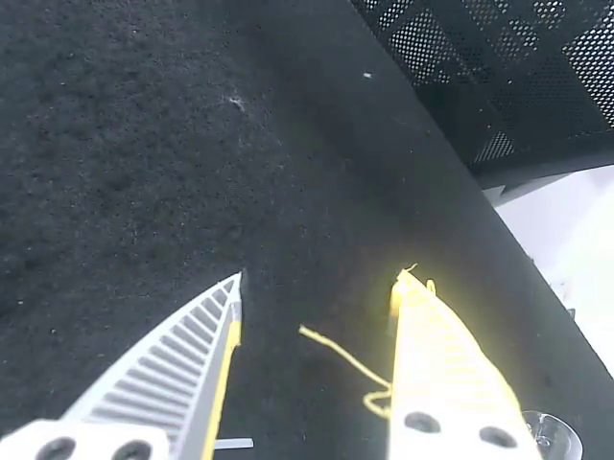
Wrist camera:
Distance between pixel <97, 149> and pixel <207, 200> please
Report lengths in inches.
2.1

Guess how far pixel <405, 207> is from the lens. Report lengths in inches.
12.7

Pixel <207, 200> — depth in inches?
8.6

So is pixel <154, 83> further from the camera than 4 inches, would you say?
yes

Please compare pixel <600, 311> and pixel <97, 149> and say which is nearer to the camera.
pixel <97, 149>

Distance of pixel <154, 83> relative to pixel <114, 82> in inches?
0.8

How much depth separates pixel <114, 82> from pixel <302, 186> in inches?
1.9

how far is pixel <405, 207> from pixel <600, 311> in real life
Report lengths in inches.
50.9

